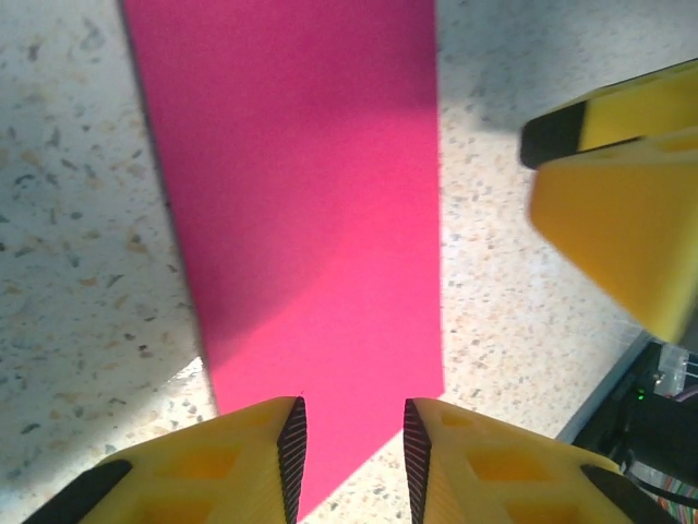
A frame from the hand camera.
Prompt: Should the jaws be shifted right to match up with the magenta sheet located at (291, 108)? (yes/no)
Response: No.

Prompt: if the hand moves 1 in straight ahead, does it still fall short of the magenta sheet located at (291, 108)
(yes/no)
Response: Yes.

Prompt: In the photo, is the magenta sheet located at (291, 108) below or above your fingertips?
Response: Above.

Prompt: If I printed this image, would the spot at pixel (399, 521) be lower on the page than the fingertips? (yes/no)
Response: Yes.

